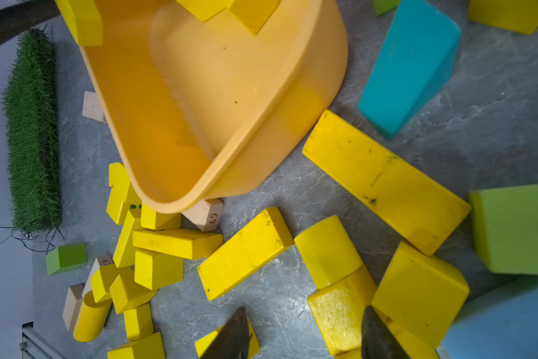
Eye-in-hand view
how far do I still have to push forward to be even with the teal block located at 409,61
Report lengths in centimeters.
~5 centimeters.
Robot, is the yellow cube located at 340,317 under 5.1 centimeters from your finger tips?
Yes.
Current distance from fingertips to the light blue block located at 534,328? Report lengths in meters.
~0.09 meters.
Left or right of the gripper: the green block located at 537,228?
Right.
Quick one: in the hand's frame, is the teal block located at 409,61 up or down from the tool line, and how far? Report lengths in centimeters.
Up 9 centimeters.
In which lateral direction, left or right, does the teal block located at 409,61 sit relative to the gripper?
Right.
